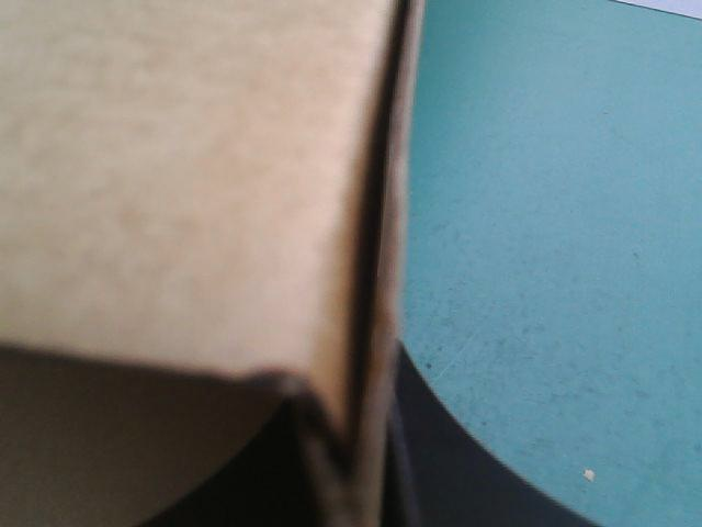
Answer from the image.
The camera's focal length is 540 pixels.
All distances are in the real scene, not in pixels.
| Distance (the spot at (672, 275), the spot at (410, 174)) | 13 centimeters. |
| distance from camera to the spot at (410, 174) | 29 centimeters. |
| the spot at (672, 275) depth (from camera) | 25 centimeters. |
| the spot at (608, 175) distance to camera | 29 centimeters. |
